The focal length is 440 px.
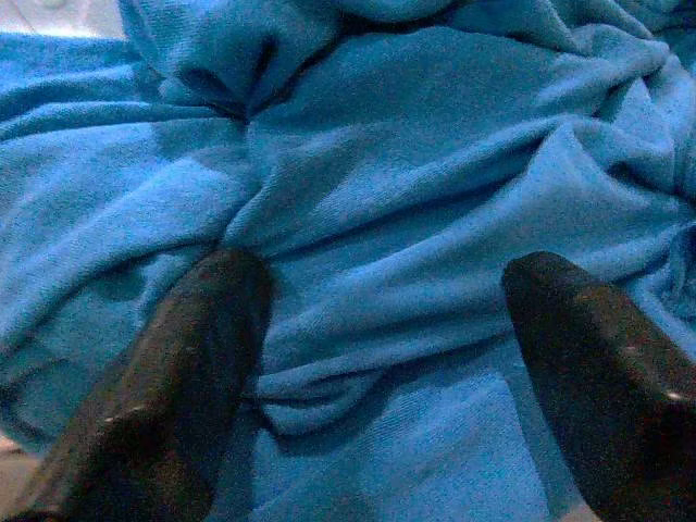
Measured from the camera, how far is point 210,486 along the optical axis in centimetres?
6.5

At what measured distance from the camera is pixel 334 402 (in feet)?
0.322

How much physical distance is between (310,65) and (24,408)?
9.5 centimetres

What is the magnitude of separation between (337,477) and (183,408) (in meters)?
0.047

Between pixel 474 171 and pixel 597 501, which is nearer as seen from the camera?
pixel 597 501

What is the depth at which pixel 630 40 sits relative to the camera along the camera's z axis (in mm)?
123

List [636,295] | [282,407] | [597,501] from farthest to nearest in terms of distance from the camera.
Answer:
[636,295]
[282,407]
[597,501]

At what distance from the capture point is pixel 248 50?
87mm

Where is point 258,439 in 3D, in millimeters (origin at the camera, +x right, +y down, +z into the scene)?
(-18, 38, 90)

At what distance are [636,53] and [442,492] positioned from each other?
12.5 centimetres

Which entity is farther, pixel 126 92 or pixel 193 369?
pixel 126 92

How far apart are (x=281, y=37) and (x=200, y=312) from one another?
0.190 ft

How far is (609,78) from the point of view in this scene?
108mm

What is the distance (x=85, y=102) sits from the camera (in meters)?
0.109

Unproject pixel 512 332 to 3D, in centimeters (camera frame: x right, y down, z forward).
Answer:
(4.0, 1.9, 10.7)

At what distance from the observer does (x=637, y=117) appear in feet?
0.354

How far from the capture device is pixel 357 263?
105 millimetres

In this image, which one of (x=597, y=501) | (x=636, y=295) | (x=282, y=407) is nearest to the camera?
(x=597, y=501)

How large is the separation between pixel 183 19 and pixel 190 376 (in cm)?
7.6

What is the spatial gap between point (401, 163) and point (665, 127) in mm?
67

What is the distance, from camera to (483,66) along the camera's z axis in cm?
11.0

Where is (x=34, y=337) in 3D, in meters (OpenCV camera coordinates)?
(-0.065, 0.017, 0.090)
